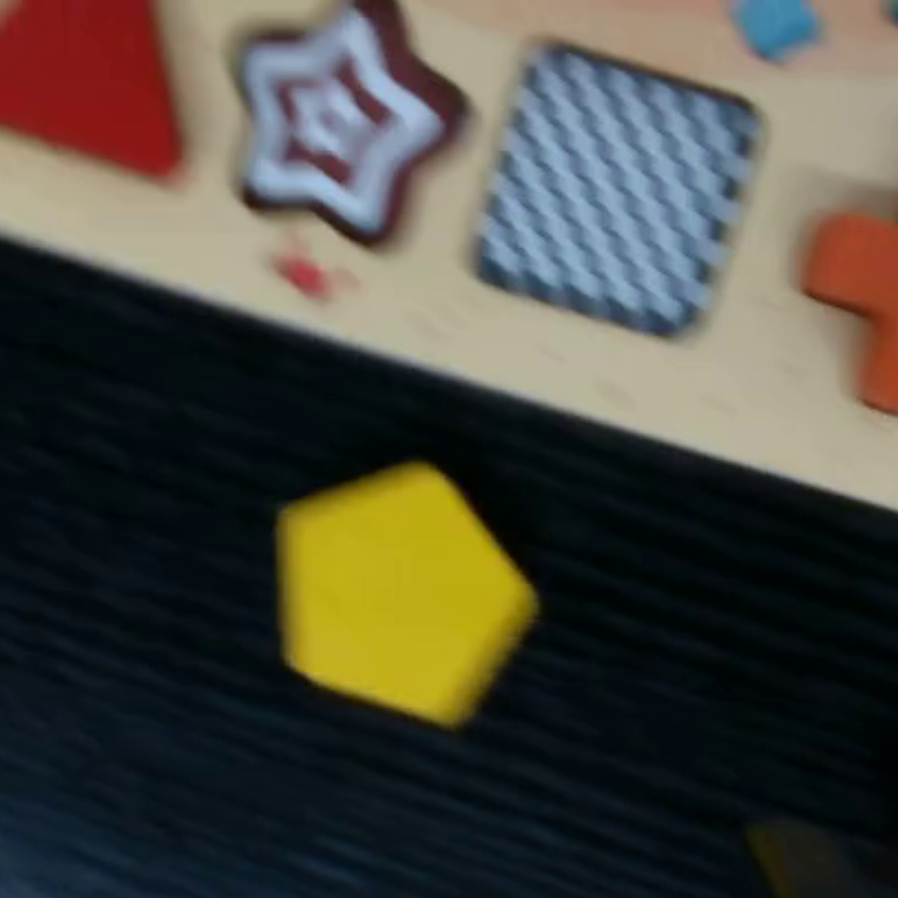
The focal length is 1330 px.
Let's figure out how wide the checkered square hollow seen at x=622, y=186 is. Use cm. ~3.4 centimetres.
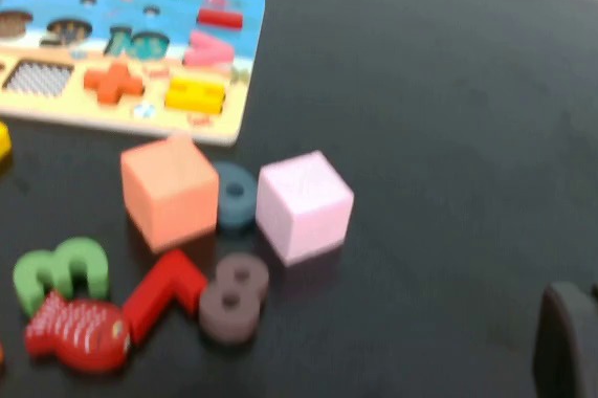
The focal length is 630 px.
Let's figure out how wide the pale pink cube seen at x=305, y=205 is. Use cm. ~5.1 centimetres.
